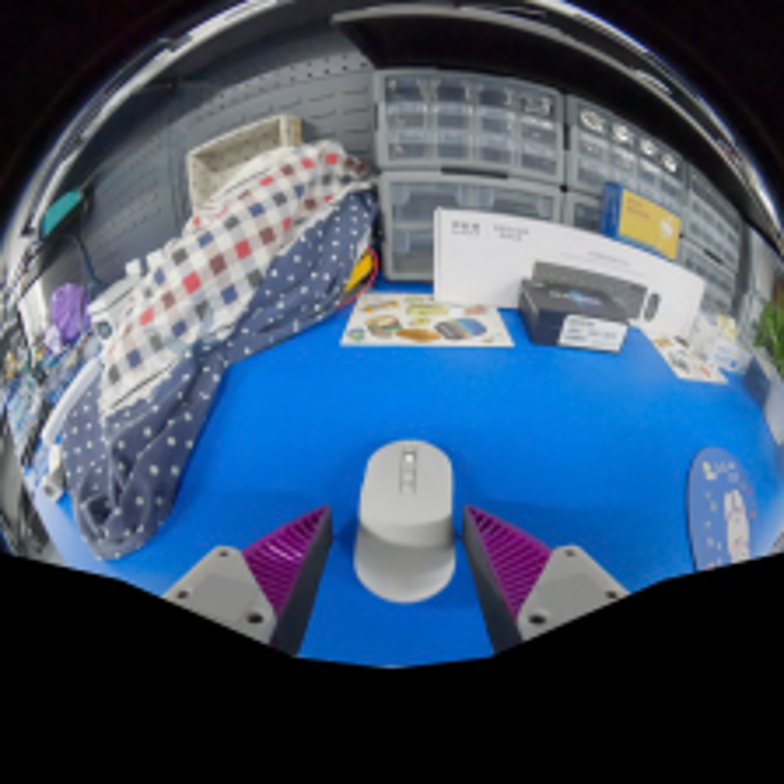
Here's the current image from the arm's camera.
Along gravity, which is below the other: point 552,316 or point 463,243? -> Point 552,316
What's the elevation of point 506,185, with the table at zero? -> Roughly 184 mm
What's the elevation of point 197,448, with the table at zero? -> Roughly 0 mm
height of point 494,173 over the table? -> Roughly 201 mm
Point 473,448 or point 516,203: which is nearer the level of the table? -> Point 473,448
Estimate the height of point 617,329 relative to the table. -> Roughly 39 mm
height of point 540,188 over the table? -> Roughly 189 mm
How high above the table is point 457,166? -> Roughly 205 mm
